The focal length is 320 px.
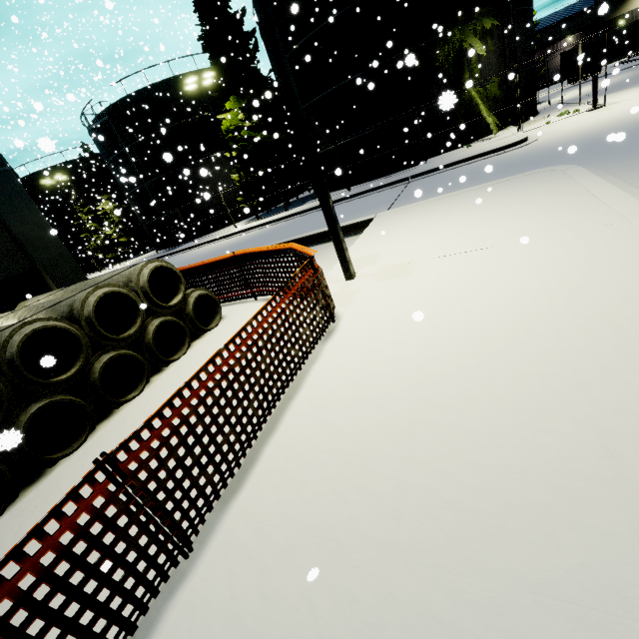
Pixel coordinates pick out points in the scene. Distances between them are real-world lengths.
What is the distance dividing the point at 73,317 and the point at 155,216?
101 feet

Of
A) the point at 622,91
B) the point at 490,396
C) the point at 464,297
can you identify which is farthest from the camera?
the point at 622,91

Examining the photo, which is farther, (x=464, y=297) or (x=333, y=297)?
(x=333, y=297)

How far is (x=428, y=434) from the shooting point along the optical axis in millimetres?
2629

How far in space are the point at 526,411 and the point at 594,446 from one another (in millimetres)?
452

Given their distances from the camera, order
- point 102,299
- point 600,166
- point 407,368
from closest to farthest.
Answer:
point 407,368 → point 102,299 → point 600,166

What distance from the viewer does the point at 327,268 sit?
890cm

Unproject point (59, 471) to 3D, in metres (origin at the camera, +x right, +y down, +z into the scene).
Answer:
(-3.50, 2.05, 4.30)

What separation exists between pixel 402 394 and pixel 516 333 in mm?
1379

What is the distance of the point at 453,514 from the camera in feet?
6.73

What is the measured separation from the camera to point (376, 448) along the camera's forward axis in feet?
8.84

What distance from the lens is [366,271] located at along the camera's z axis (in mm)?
6500

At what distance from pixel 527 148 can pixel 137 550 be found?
57.9 ft

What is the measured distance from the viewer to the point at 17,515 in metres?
3.81

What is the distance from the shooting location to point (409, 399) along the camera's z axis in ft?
9.98

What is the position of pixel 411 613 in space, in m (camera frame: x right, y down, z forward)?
(0.49, 1.57, 1.70)

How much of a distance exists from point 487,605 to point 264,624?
4.13ft

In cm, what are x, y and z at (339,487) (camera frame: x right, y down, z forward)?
(16, 131, 249)

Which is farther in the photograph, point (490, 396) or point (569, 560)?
point (490, 396)

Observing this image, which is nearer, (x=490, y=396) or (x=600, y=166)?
(x=490, y=396)

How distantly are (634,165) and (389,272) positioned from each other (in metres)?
6.58

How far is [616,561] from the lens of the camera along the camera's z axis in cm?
160

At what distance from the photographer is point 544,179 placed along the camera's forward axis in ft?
25.8
